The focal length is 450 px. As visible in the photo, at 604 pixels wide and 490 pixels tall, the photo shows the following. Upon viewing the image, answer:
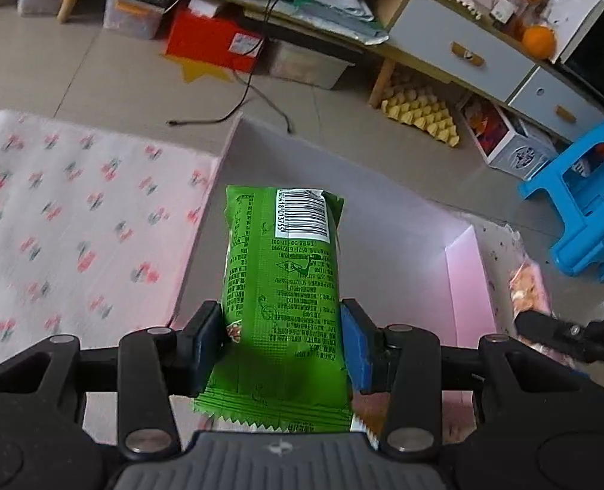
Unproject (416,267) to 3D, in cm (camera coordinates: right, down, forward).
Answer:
(10.3, 2.1, 39.0)

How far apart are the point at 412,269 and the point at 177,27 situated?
0.828 metres

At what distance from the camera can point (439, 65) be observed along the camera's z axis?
3.513 feet

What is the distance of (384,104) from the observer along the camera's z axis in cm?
120.1

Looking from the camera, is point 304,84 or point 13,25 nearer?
point 13,25

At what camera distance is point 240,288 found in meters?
0.146

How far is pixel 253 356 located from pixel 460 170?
1.226m

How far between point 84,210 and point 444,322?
0.971ft

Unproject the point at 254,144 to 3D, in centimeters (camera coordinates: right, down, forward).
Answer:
(-3.8, -8.1, 35.1)

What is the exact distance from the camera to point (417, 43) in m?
1.009

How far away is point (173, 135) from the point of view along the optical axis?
0.816 metres

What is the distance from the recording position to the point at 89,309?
236 millimetres

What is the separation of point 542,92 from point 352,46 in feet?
2.072

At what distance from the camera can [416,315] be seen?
14.02 inches

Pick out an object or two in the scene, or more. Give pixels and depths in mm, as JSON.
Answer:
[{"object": "green snack packet", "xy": [282, 279], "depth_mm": 148}, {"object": "open pink box", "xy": [464, 279], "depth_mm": 385}, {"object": "blue plastic stool", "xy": [598, 190], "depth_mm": 1322}]

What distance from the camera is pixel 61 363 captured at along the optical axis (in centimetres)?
8.0

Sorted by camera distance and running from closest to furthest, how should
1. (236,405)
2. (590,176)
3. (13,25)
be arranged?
(236,405) → (13,25) → (590,176)

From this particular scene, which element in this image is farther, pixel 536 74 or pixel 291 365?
pixel 536 74
